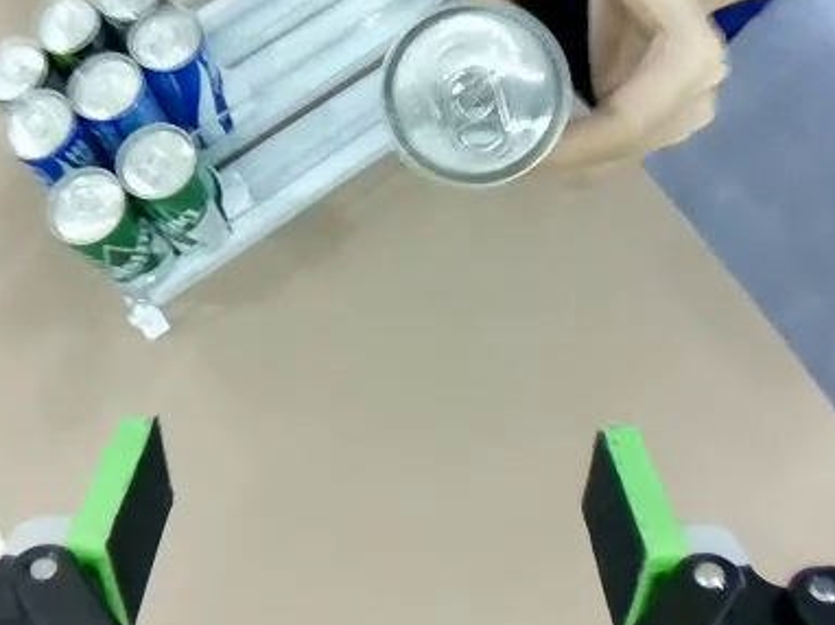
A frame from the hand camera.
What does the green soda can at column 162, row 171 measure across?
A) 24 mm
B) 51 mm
B
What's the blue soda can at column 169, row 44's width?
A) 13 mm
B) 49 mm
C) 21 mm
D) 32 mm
B
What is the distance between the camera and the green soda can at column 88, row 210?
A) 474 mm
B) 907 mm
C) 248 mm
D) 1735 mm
A
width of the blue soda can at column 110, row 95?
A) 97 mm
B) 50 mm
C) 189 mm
B
